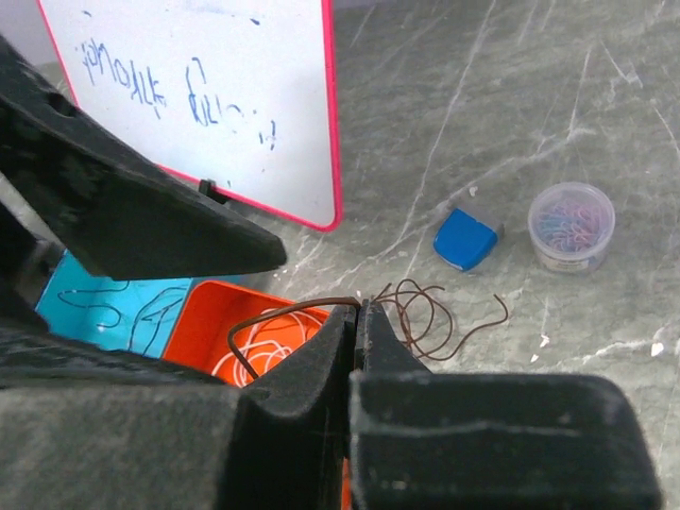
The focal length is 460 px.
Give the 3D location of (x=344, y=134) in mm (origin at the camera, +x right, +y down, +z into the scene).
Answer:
(6, -129, 496)

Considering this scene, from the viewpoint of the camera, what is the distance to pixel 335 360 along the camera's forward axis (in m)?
0.092

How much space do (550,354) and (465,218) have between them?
0.422 ft

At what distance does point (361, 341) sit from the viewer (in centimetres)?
10.4

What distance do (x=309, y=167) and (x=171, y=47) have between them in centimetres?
17.5

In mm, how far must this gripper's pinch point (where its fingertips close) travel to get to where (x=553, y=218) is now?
239

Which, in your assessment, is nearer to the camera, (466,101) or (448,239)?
(448,239)

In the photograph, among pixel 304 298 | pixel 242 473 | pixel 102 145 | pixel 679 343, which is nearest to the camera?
pixel 242 473

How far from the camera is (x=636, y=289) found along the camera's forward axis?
0.333m

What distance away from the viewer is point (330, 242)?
0.456 m

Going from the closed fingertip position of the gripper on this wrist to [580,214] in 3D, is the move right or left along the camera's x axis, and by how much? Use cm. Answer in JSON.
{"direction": "right", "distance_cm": 16.8}

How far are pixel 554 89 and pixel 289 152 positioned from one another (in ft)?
0.835

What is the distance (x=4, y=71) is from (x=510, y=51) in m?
0.441

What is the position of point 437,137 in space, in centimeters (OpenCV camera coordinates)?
(9.7, -11.6, 44.9)

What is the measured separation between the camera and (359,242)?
1.455 ft

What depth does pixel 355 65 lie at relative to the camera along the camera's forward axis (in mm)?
525

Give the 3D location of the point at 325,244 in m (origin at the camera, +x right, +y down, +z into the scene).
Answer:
(-0.013, -0.010, 0.458)

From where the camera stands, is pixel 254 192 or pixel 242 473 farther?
pixel 254 192

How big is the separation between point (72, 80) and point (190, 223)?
536 millimetres

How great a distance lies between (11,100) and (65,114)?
1.4cm

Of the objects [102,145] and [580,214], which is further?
[580,214]

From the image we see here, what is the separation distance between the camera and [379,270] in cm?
42.6

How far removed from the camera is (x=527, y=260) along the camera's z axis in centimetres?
37.4

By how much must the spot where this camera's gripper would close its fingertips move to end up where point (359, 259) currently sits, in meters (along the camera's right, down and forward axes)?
(0.012, -0.013, 0.288)

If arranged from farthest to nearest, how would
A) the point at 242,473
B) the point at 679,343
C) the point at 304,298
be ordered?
the point at 304,298, the point at 679,343, the point at 242,473

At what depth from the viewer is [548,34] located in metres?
0.439

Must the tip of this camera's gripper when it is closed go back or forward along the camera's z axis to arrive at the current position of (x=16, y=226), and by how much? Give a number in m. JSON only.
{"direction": "forward", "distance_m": 0.023}
